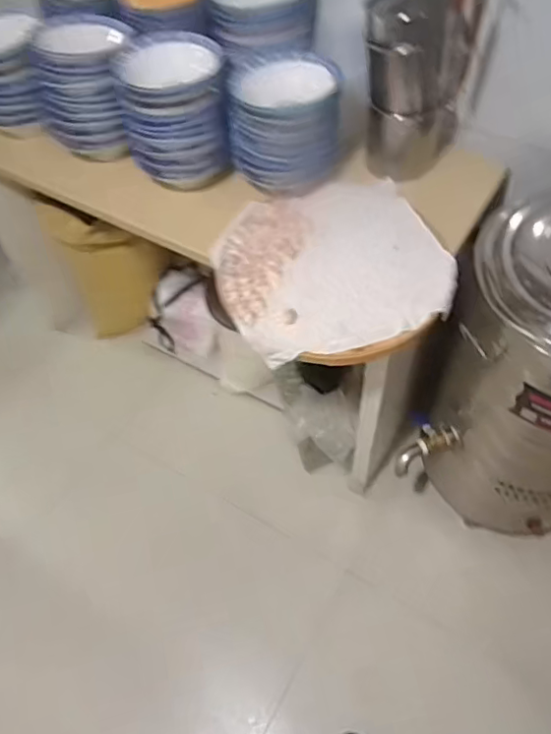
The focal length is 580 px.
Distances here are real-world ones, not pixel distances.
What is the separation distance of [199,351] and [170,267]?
0.845 feet

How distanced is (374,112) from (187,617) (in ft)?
3.986

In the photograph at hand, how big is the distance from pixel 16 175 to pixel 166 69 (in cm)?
50.5

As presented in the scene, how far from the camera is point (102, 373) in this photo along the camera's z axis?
1.816m

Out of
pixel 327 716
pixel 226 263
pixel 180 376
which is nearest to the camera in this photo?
pixel 226 263

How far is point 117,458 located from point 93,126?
3.251ft

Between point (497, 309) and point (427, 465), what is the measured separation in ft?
2.066

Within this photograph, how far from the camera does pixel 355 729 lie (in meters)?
1.302

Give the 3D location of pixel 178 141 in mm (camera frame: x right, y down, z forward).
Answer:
(-175, -408, 1040)

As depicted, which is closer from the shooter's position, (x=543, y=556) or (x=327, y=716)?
(x=327, y=716)

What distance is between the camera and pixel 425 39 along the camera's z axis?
3.124ft

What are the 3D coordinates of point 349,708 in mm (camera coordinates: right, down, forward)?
(169, 777, 1322)

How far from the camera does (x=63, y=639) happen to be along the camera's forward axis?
1.442 metres

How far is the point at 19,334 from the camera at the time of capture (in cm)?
179.9

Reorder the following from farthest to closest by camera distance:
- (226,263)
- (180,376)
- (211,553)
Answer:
(180,376), (211,553), (226,263)

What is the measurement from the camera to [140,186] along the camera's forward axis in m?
1.222

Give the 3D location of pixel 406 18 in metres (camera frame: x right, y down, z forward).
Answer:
(0.212, -0.564, 0.929)

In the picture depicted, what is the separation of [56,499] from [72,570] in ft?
0.773

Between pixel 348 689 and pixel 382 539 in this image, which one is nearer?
pixel 348 689

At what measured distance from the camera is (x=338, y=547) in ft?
4.815

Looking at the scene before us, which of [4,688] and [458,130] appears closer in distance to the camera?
[458,130]

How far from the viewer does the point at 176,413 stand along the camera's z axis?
1754 millimetres

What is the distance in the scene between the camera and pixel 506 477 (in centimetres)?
121.3
